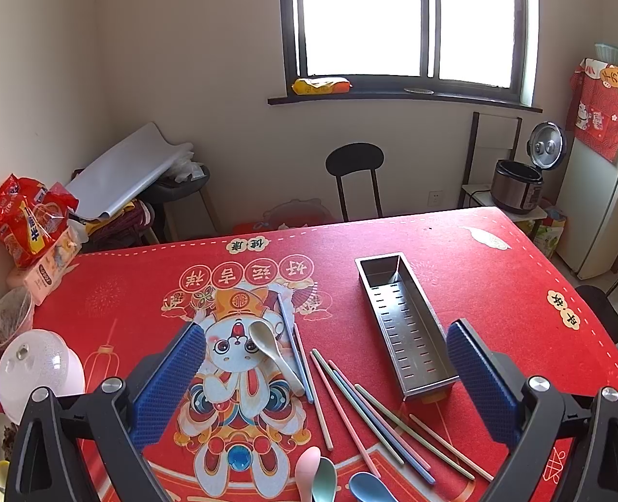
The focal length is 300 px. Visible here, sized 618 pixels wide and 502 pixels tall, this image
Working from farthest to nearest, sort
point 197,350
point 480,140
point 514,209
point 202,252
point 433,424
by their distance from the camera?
point 480,140, point 514,209, point 202,252, point 433,424, point 197,350

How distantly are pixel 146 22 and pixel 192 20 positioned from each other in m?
0.219

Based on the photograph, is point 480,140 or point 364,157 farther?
point 480,140

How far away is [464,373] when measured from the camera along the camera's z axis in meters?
0.094

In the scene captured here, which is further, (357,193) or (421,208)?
(421,208)

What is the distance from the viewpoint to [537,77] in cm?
112.8

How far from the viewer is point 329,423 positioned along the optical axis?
0.361m

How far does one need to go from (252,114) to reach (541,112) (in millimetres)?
1667

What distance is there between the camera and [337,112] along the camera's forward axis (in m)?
1.221

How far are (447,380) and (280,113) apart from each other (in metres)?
1.199

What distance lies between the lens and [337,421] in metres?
0.362

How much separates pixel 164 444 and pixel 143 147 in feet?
3.726

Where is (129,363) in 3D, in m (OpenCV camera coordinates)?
(-0.323, 0.205, 0.439)

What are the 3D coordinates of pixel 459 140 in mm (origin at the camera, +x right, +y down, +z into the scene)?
(796, -581, 1358)

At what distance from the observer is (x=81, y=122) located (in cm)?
87.3

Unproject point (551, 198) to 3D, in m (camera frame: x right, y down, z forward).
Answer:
(1.706, -0.352, 1.564)

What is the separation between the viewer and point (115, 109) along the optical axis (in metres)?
1.064

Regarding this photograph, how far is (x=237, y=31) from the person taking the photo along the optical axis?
0.971m

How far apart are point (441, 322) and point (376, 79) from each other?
123.8 cm

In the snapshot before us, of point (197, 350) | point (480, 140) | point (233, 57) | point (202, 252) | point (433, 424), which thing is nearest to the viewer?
point (197, 350)

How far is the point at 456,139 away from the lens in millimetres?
1352

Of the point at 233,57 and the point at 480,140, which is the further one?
the point at 480,140

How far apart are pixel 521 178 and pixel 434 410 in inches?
50.59
